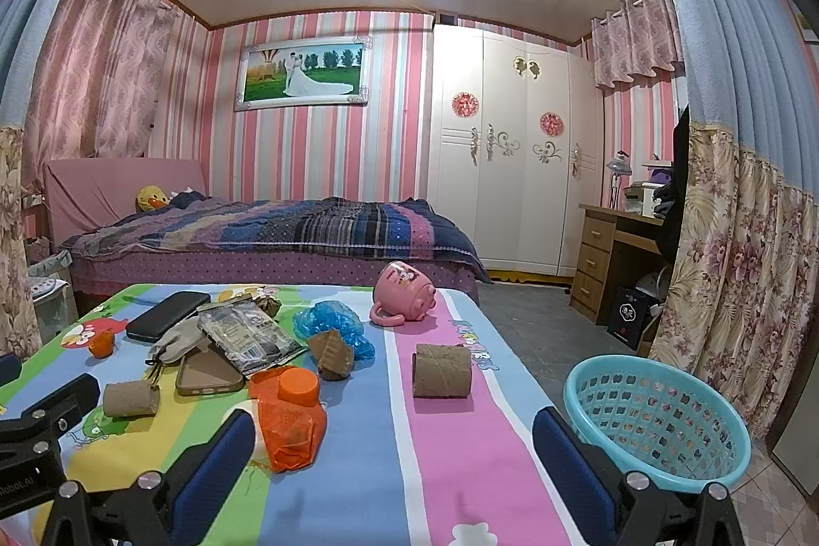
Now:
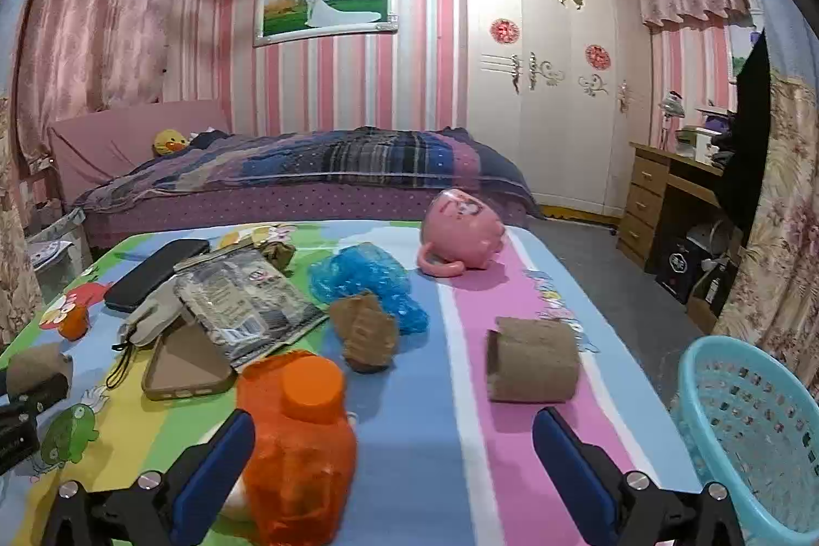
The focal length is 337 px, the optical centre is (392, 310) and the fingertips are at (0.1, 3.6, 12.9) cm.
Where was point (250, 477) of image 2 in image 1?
[262, 426]
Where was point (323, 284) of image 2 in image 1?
[304, 326]
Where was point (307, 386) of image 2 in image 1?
[295, 383]
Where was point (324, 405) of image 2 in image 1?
[307, 393]
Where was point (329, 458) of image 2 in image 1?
[311, 416]
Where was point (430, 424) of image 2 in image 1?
[374, 409]
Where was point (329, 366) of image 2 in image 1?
[309, 373]
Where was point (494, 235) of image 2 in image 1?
[427, 295]
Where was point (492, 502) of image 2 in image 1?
[412, 448]
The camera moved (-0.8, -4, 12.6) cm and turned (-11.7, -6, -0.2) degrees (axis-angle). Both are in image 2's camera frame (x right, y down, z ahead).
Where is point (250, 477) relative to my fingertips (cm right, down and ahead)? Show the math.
In image 1: (262, 426)
Lens distortion: too large to triangulate
Depth by eye ≈ 13.5 cm
Right of the camera ≈ -6.7 cm
Down from the camera ≈ 7.9 cm
From the fingertips = (right, down, depth) − fingertips = (-6.7, 7.9, 13.5) − (0.1, 3.6, 12.9) = (-6.8, 4.3, 0.6) cm
Between the fingers? no
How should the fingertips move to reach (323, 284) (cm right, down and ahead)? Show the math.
In image 1: (304, 326)
Lens distortion: small
Without the rotation = (304, 326) rotated by (11.7, 6, 0.2) degrees = (340, 257)
Shift in y = 257 − 284 = -27 px
Pixels from centre = 257 − 310 = -53 px
Depth = (focal length × move down − pixels from centre × move ahead) / shift = (337 × (-4) − (-53) × 12.6) / (-27) = (-1348 − (-667.8)) / (-27) = -680.2 / (-27) = 25.2 cm
Right of the camera = (x − centre x) × depth / focal length = (323 − 392) × 25.2 / 337 = -5.2 cm
Down from the camera = (y − centre y) × depth / focal length = (284 − 310) × 25.2 / 337 = -1.9 cm
From the fingertips = (right, down, depth) − fingertips = (-5.2, -1.9, 25.2) − (0.1, 3.6, 12.9) = (-5.3, -5.5, 12.3) cm
Between the fingers? no
